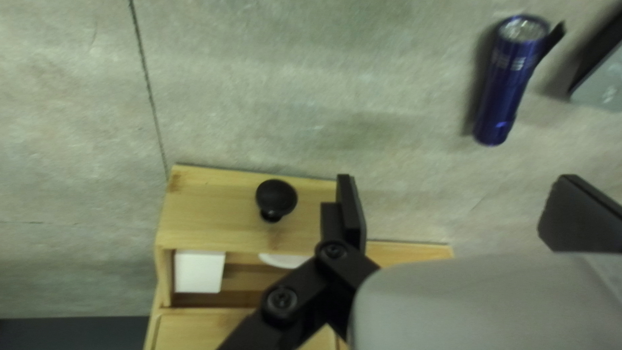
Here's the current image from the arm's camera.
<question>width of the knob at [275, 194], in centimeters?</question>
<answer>3.0 cm.</answer>
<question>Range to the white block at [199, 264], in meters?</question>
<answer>0.297 m.</answer>
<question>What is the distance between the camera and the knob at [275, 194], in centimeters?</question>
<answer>24.8 cm.</answer>
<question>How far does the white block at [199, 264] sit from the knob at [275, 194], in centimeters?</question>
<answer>10.5 cm.</answer>
